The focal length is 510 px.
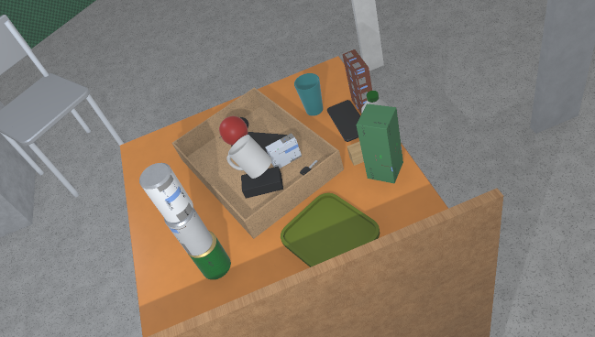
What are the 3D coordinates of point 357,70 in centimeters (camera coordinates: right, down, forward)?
(15.6, -25.8, 134.7)

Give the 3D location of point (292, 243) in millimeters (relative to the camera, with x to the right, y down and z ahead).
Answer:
(-11, 180, 1243)

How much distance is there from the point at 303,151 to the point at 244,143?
176 millimetres

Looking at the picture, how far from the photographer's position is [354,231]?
122.4 centimetres

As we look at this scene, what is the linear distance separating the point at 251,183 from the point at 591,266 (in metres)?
1.398

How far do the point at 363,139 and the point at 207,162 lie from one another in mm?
508

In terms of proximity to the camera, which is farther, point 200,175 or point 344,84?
point 344,84

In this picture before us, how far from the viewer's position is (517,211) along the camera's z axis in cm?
216.8

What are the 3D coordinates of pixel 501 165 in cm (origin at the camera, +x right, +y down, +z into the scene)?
(92.4, -1.5, 234.0)

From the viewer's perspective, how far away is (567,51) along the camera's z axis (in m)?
2.099

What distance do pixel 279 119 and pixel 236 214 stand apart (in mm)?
382

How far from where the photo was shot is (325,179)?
4.377ft

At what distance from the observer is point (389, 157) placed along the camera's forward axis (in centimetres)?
122.0

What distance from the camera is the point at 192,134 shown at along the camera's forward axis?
1.503 m

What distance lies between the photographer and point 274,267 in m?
1.213

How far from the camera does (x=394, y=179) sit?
1.284m

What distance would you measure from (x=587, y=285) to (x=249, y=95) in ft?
4.642

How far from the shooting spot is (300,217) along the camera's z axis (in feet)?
4.204

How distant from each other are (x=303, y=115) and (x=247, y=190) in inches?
12.74
